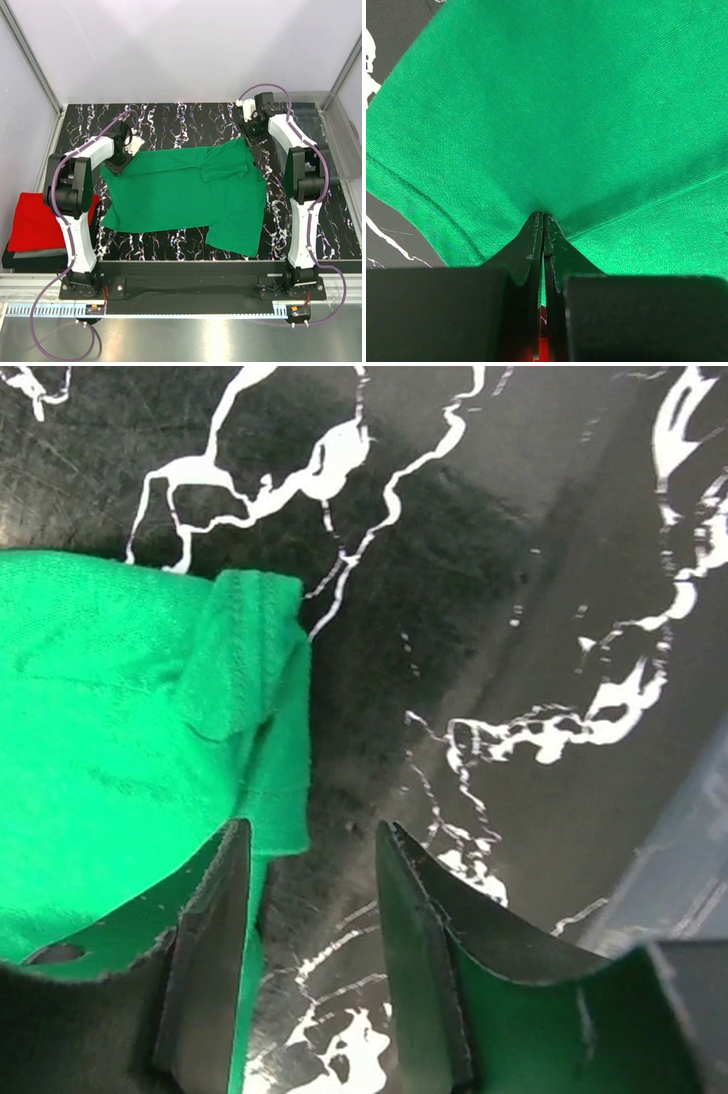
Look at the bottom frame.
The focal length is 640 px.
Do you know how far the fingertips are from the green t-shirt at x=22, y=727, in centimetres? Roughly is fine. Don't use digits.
eight centimetres
